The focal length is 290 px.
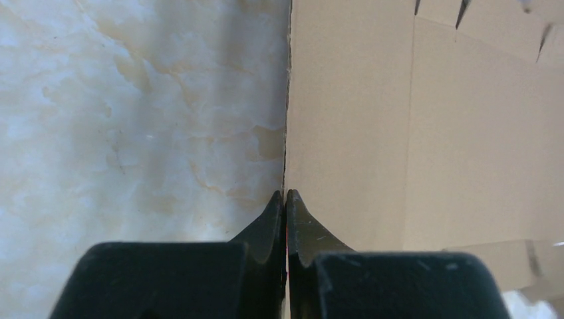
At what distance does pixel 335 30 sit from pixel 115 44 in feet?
0.579

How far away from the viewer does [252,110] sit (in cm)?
23.2

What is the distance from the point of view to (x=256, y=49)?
22.9 centimetres

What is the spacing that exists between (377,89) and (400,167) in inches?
3.35

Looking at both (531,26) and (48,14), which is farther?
(531,26)

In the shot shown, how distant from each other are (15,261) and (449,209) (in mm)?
395

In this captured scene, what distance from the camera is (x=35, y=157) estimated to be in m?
0.167

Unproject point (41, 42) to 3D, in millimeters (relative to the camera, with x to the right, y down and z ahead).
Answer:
(-142, -68, 165)

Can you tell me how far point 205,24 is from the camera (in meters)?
0.208

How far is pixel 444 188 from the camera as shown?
33.6 centimetres

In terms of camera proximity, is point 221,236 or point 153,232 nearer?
point 153,232

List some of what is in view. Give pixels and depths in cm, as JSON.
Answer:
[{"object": "paper box", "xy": [372, 119], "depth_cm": 28.3}]

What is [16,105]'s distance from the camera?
0.162 m

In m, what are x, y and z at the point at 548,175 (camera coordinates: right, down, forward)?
(0.406, 0.025, 0.441)

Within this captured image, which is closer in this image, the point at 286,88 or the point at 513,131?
the point at 286,88

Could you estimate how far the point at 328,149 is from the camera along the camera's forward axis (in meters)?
0.265

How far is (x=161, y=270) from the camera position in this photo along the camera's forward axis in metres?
0.032

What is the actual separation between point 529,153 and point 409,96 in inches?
9.95
